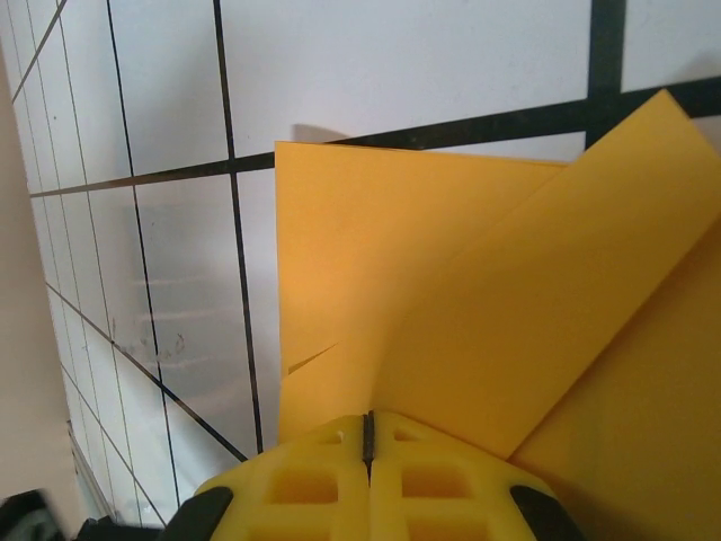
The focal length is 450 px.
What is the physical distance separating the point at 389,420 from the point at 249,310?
0.217ft

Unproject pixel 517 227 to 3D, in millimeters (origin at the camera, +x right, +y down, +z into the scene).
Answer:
(23, -7, 64)

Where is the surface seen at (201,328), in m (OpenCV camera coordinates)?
(-0.060, 0.020, 0.167)

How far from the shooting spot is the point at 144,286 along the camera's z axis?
21.4cm

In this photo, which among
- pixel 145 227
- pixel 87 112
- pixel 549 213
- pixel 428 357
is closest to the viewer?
pixel 549 213

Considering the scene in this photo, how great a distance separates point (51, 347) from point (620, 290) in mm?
663

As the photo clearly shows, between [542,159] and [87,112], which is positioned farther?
[87,112]

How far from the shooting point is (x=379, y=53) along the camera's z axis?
0.261ft

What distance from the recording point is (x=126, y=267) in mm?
234

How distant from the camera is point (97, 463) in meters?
0.45

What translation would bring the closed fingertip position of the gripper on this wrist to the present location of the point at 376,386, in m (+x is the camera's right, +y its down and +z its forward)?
(0.001, -0.011, 0.000)

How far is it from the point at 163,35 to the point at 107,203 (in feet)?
0.41

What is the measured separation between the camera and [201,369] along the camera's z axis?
174 mm

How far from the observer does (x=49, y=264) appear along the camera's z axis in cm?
47.4

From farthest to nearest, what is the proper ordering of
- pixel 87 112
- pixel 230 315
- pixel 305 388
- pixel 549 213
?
pixel 87 112, pixel 230 315, pixel 305 388, pixel 549 213

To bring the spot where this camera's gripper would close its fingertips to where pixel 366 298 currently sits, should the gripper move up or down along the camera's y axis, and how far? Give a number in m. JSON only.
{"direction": "up", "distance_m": 0.030}

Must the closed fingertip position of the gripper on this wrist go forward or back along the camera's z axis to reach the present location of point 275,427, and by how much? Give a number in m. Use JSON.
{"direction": "forward", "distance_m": 0.042}

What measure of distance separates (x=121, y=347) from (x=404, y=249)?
25.7 centimetres

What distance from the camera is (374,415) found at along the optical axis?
3.47 inches

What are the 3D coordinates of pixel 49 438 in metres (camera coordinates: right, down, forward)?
(-0.408, 0.215, 0.578)

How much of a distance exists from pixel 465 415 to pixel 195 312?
0.402 ft

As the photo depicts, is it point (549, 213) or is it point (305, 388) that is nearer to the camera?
point (549, 213)

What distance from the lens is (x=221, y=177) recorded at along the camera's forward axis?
134 mm

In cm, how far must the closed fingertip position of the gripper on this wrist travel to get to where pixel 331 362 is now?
2.0

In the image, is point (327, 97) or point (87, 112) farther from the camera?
point (87, 112)

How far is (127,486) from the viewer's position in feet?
1.11

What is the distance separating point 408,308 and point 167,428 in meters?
0.19
